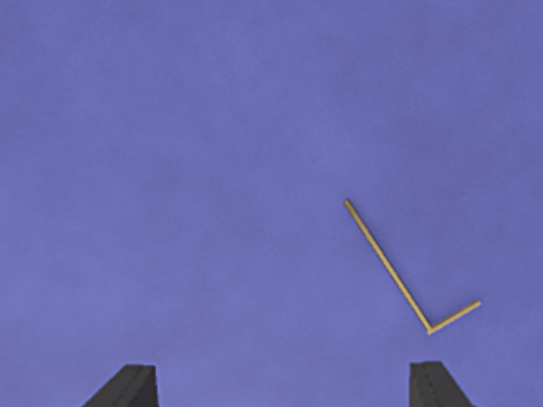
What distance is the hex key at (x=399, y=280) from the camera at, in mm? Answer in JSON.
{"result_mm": 223}
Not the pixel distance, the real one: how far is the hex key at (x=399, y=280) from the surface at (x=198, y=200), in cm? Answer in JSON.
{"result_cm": 8.8}
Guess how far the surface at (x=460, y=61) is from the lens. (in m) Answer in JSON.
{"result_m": 0.209}
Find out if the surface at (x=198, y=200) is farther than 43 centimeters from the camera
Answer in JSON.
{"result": false}
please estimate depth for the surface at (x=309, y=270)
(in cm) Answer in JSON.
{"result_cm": 22.8}
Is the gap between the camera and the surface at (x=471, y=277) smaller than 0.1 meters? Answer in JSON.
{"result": false}
